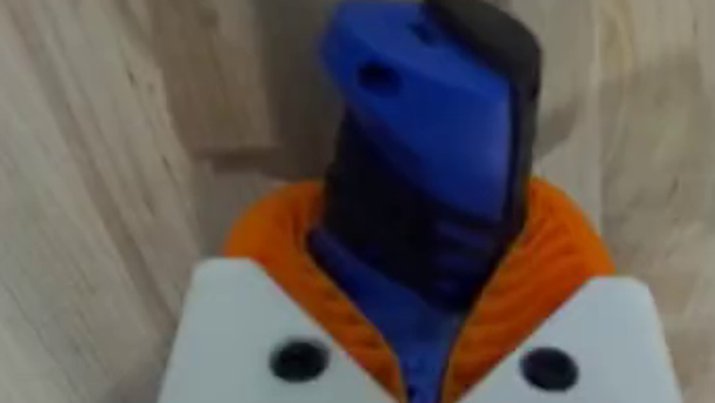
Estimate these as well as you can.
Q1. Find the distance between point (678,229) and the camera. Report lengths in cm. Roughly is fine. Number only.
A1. 24

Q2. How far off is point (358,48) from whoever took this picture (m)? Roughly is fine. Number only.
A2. 0.16

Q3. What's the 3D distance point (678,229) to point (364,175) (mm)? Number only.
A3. 118

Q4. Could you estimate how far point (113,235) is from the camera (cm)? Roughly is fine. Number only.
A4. 21

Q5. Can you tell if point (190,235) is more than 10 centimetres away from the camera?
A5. Yes.

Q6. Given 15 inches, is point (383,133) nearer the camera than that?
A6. Yes.

